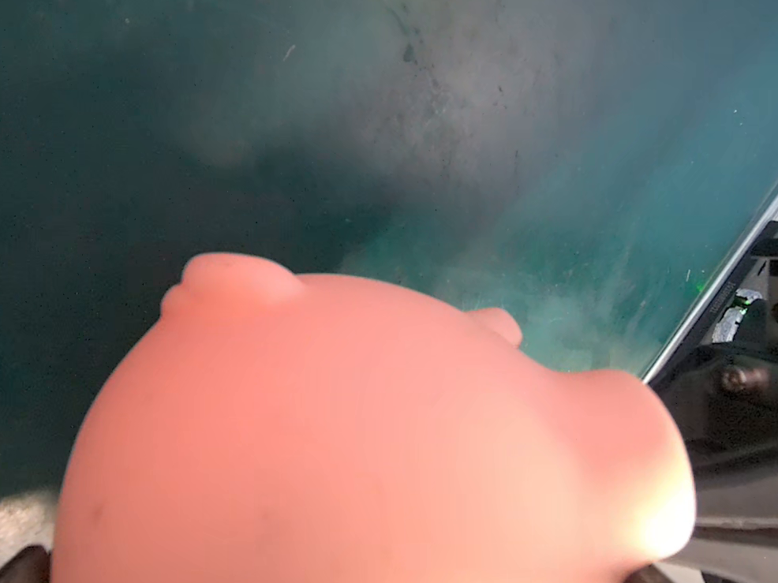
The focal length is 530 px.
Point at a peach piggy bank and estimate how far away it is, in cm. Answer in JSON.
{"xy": [353, 500], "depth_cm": 7.4}
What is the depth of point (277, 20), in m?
0.133
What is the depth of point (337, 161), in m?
0.156
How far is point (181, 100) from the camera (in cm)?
12.4
